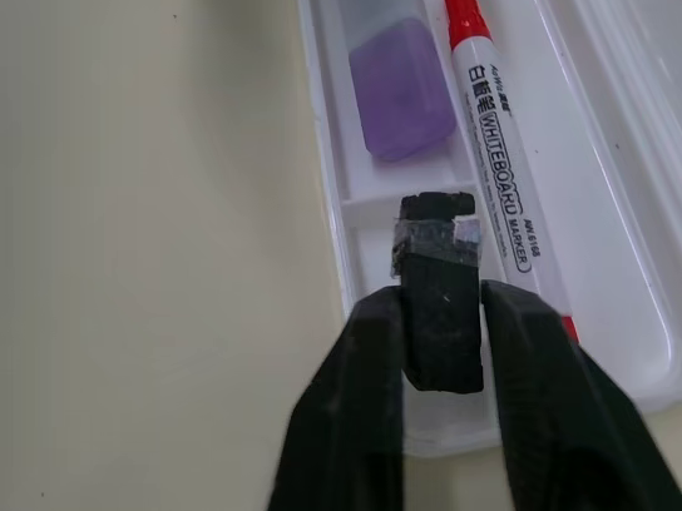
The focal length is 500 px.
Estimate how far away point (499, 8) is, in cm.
17.0
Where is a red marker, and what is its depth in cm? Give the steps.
Pixel: (508, 184)
Edge pixels: (476, 166), (525, 152)
Size in the image = sqrt((525 - 476)^2 + (166 - 152)^2) = 51 px
True size: about 1.4 cm
Distance = focal length * true size / size in the image = 500 * 1.4 / 51 = 13.7 cm
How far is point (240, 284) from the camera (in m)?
0.142
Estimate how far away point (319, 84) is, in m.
0.161
